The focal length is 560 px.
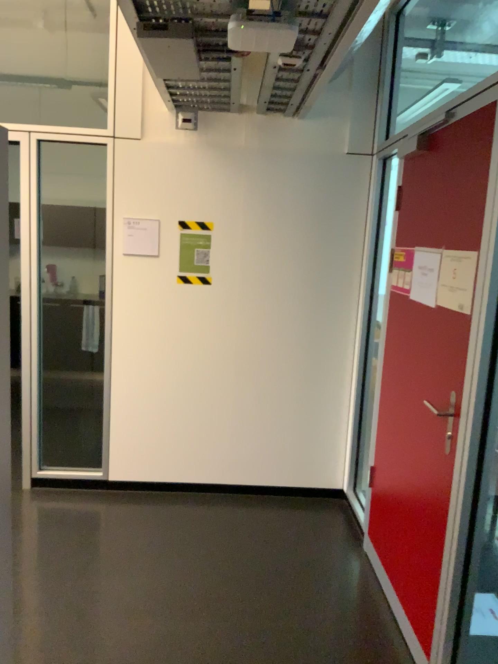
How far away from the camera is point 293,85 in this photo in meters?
2.55

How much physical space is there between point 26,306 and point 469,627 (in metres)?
2.44

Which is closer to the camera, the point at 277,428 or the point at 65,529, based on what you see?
the point at 65,529

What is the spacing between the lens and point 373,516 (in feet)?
9.46

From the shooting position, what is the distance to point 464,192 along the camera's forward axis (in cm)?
197

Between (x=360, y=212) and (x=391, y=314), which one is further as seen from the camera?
(x=360, y=212)

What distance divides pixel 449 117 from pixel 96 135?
1.71 metres

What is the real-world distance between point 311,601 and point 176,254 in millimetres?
1982

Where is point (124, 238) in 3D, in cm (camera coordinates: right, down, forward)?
(-73, -51, 326)

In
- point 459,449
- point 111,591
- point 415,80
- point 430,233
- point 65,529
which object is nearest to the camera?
point 459,449

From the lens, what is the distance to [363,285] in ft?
10.9

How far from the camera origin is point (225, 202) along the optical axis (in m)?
3.27

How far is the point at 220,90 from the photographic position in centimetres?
261

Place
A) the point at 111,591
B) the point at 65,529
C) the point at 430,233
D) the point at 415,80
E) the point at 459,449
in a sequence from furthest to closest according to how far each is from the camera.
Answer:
the point at 415,80 > the point at 65,529 > the point at 111,591 > the point at 430,233 > the point at 459,449

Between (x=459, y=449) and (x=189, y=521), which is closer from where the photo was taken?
(x=459, y=449)

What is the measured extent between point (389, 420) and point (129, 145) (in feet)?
6.85

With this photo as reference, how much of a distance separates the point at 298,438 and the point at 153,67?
229 centimetres

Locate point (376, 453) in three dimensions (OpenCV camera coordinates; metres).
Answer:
(0.67, 0.67, 2.90)

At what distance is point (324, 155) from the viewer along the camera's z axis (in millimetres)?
3258

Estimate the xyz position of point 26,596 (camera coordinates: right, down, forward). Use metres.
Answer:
(-0.95, 1.17, 2.39)

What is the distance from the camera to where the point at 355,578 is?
2.68 meters

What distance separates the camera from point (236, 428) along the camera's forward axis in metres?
3.48

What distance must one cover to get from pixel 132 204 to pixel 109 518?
180 centimetres
